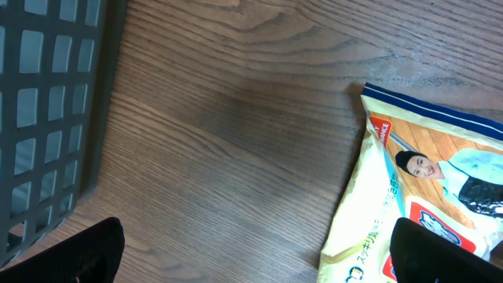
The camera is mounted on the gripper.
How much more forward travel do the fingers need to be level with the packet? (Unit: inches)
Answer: 4.1
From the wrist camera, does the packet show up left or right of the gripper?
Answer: right
